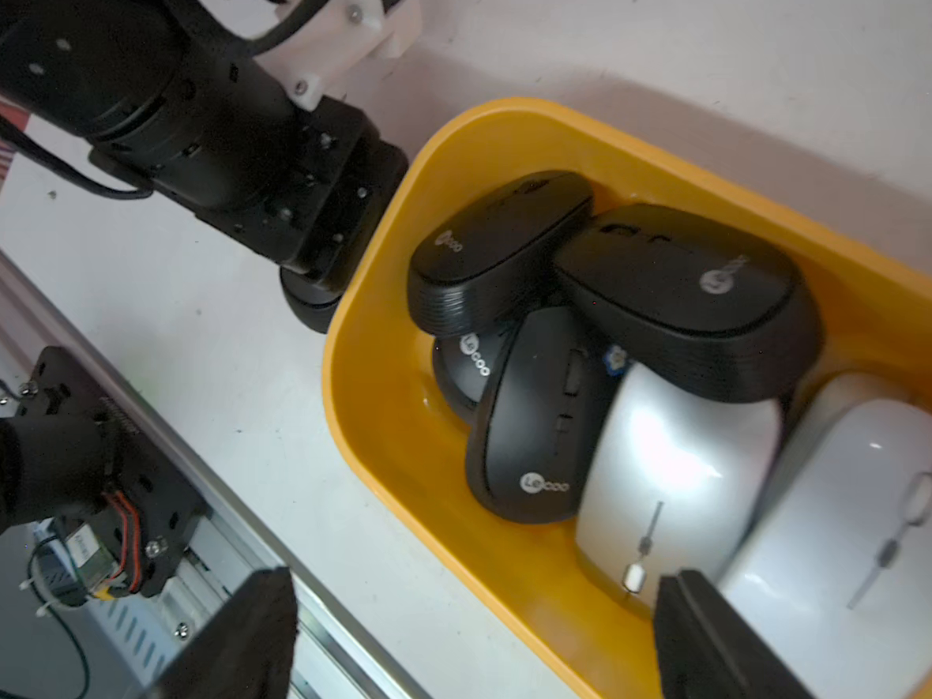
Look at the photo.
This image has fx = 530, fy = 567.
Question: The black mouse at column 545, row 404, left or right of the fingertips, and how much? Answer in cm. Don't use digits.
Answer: Two centimetres to the right

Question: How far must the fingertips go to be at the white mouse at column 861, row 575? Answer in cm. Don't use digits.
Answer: Fourteen centimetres

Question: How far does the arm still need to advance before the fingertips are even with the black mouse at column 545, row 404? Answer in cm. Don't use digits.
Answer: Eleven centimetres

